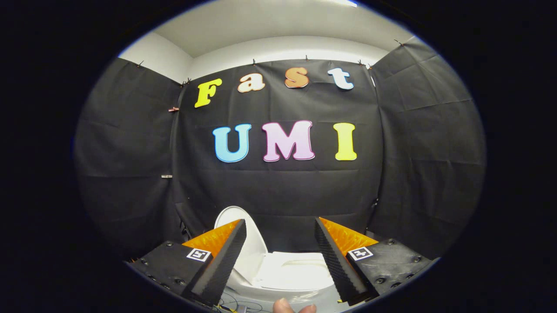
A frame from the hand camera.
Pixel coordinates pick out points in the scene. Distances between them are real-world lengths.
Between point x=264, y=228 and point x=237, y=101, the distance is 122 centimeters.
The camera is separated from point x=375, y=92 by 87 centimeters.
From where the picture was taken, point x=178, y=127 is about 106 centimeters away.
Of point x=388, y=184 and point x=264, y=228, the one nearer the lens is point x=388, y=184.
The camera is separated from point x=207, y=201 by 108 centimeters.
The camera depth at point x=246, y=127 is 100 centimeters.
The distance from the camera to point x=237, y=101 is 100 centimeters.
